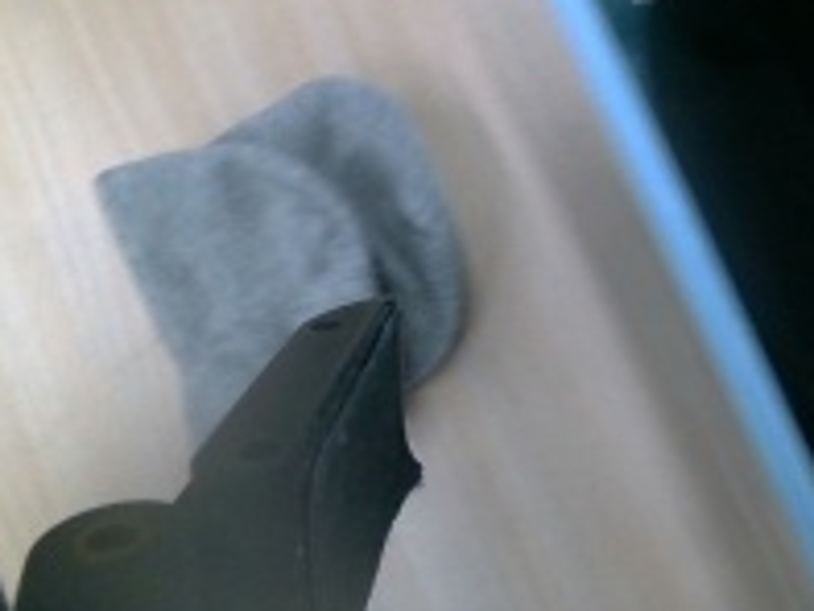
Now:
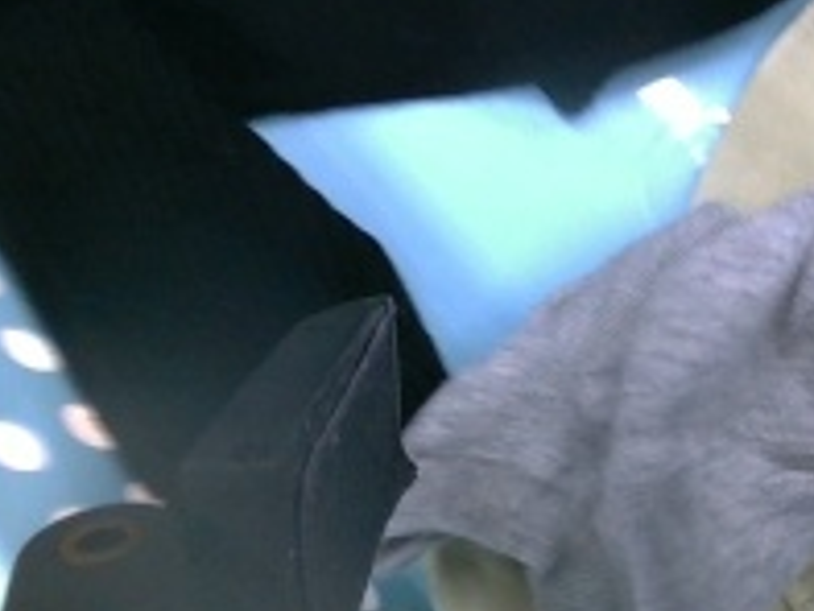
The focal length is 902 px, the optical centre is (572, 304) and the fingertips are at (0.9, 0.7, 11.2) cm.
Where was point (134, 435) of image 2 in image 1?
[813, 439]
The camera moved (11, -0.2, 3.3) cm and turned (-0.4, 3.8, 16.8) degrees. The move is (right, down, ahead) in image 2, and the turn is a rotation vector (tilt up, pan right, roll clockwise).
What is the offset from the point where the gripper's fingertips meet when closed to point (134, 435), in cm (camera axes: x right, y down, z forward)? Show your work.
Match in image 1: (813, 439)
Lens distortion: small
With the camera's turn undone = (813, 439) rotated by (0.4, -3.8, -16.8) degrees = (778, 365)
Shift in x = 778 - 134 = 644 px
Pixels from centre = 778 - 572 = 206 px
Depth = (focal length * move right - pixels from centre * move ahead) / shift = (902 * 11 - 206 * 3.3) / 644 = (9922 - 679.8) / 644 = 9242.2 / 644 = 14.4 cm
Right of the camera = (x - centre x) * depth / focal length = (134 - 572) * 14.4 / 902 = -7.0 cm
Down from the camera = (y - centre y) * depth / focal length = (435 - 304) * 14.4 / 902 = 2.1 cm
Offset = (right, down, depth) - fingertips = (-7.0, 2.1, 14.4) - (0.9, 0.7, 11.2) = (-7.9, 1.4, 3.2) cm
If I closed now, would that point be between the fingertips? no
